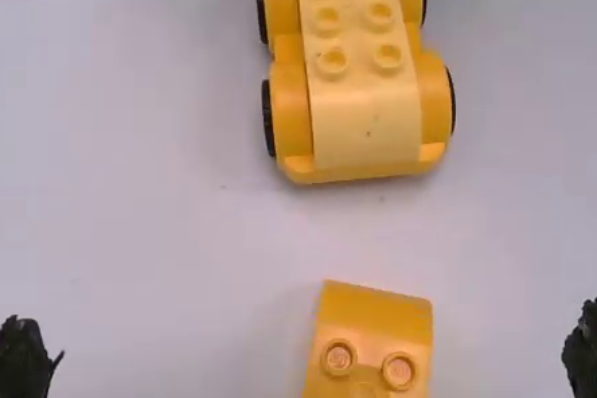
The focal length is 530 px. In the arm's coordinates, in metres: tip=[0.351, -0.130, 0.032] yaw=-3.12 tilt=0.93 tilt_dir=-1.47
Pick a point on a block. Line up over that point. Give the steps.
Block: at (363, 390)
Spot straight below the gripper: (320, 372)
Offset right in the image ≈ 0.011 m
Offset up in the image ≈ -0.005 m
Image right, in the arm's axes = (cos(yaw), sin(yaw)) = (cos(-3.12), sin(-3.12)) = (-1.000, -0.022)
Image up, in the arm's axes = (-sin(yaw), cos(yaw)) = (0.022, -1.000)
Move = offset right × image right + offset up × image up = 0.011 × (-1.000, -0.022) + (-0.005) × (0.022, -1.000) = (-0.011, 0.005) m
New position = tip + move = (0.351, -0.130) + (-0.011, 0.005) = (0.340, -0.125) m
Length of the move = √((-0.011)² + 0.005²) = 0.012 m
Lined up already (within 0.02 m)? 0.012 < 0.02, so yes
